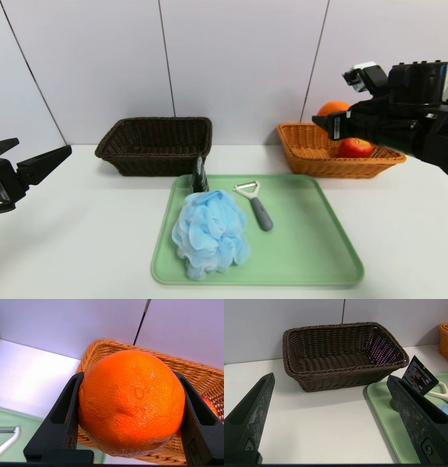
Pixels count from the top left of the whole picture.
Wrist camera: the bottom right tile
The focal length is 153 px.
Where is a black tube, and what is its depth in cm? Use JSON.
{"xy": [419, 376], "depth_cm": 30.1}
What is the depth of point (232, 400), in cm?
40.0
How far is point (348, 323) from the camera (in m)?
0.46
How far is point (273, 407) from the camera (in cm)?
38.2
